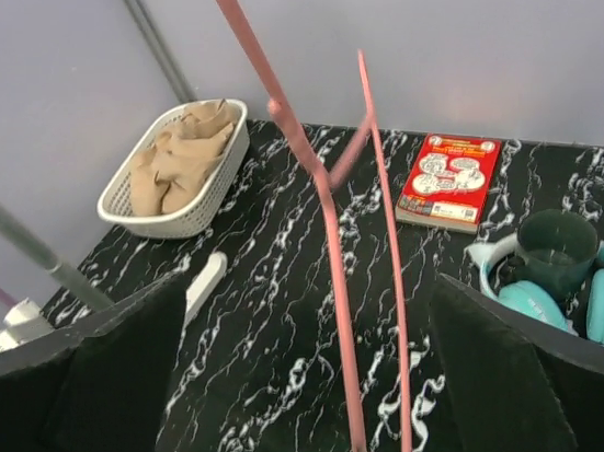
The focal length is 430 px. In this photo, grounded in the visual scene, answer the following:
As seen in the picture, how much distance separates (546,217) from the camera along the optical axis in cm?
53.9

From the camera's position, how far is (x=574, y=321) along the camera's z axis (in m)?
0.529

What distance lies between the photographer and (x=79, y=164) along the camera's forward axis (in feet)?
2.795

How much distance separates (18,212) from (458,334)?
854 mm

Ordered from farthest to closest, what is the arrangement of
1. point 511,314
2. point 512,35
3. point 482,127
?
point 482,127
point 512,35
point 511,314

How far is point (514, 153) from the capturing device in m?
0.735

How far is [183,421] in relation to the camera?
588 mm

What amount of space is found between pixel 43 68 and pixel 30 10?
0.304 ft

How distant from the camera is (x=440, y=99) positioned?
2.497ft

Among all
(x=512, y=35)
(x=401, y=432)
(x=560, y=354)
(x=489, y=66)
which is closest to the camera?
(x=560, y=354)

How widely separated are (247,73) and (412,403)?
2.369 ft

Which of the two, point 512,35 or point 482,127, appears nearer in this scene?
point 512,35

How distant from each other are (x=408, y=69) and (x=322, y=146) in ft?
0.761

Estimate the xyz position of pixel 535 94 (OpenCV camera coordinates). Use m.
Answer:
(0.374, -0.211, 0.677)

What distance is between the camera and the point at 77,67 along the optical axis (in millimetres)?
816

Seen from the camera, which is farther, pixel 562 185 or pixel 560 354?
pixel 562 185

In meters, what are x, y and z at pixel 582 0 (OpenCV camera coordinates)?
(0.369, -0.297, 0.553)

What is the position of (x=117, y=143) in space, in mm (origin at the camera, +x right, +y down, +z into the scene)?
(-392, -175, 918)

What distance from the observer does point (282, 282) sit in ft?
2.278

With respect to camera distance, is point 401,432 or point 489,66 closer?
point 401,432

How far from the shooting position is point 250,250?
0.759 meters

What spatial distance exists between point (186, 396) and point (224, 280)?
195 millimetres

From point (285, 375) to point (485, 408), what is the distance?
0.518 m
